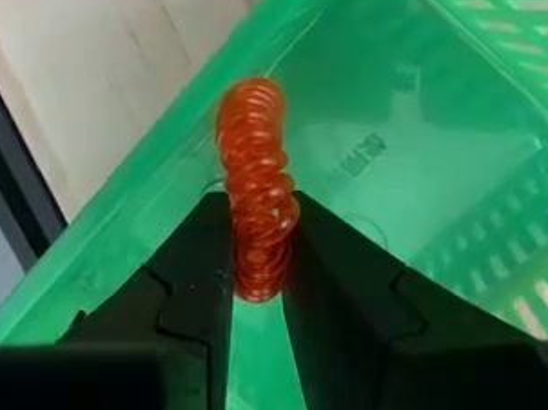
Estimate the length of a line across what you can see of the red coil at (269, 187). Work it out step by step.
Actual span ≈ 1.0 cm
Opposite edges: (229, 193), (293, 185)
Span in pixels = √((293 − 229)² + (193 − 185)²) = 64 px
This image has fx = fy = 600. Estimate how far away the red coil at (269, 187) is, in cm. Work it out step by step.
Depth = focal length × actual span ÷ span in pixels = 600 × 1.0 ÷ 64 = 9.4 cm
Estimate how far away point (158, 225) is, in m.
0.161
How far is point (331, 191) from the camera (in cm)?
15.5
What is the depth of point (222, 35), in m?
0.147
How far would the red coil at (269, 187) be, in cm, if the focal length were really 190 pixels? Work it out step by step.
Depth = focal length × actual span ÷ span in pixels = 190 × 1.0 ÷ 64 = 3.0 cm
